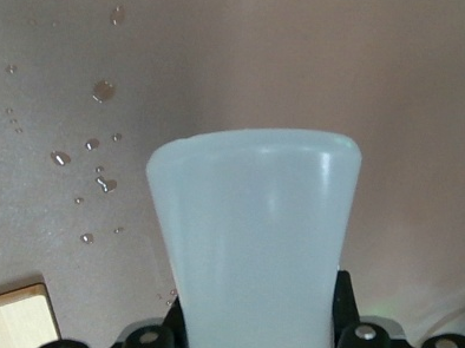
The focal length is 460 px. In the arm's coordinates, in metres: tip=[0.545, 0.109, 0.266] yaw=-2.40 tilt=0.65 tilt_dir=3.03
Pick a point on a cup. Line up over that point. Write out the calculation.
Cup: at (253, 203)
Going straight down, the gripper lands at: (130, 35)
Error right in the picture ≈ -0.005 m (measured in the arm's xy plane; from this camera angle, the point appears right of the landing spot)
Error up in the picture ≈ 0.054 m (measured in the arm's xy plane; from this camera angle, the point appears below the landing spot)
Picture right, in the arm's axes = (cos(yaw), sin(yaw)) = (cos(-2.40), sin(-2.40)) = (-0.737, -0.675)
Picture up, in the arm's axes = (-sin(yaw), cos(yaw)) = (0.675, -0.737)
Move = error right * picture right + error up * picture up = -0.005 * (-0.737, -0.675) + 0.054 * (0.675, -0.737) = (0.040, -0.036) m
New position = tip + move = (0.545, 0.109) + (0.040, -0.036) = (0.585, 0.073) m
Distance to move = sqrt(0.040^2 + (-0.036)^2) = 0.054 m
Lined up before moving (within 0.02 m)? 0.054 >= 0.02, so no
